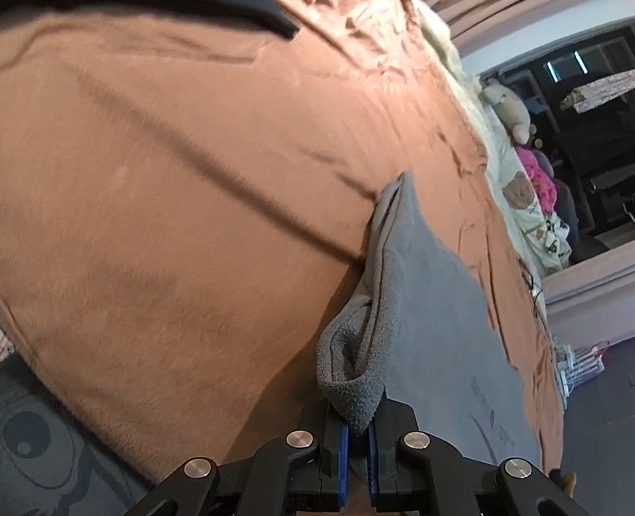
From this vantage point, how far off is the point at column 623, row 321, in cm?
130.9
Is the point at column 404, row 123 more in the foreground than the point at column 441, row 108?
yes
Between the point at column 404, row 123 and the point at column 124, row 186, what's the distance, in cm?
52.3
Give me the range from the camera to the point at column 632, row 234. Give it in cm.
161.1
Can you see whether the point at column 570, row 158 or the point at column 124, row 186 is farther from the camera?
point at column 570, row 158
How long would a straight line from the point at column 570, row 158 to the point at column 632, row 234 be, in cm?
95.1
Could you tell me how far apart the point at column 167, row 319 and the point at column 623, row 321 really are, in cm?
225.6
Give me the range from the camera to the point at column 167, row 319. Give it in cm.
12.6
